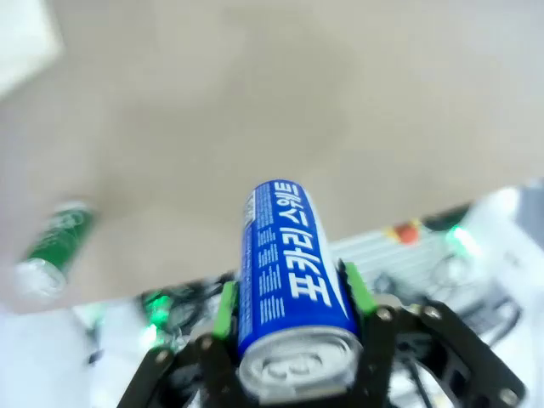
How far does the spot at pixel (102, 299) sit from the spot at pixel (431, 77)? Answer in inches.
They're about 22.9 inches apart.
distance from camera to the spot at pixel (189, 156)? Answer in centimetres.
Maybe 33.7 centimetres.
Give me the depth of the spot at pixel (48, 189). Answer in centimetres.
The depth is 33.0 centimetres.
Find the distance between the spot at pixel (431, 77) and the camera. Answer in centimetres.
About 31.4 centimetres from the camera.
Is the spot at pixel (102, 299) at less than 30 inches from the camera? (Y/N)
Y
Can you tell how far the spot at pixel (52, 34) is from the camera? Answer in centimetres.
It's 22.8 centimetres away.
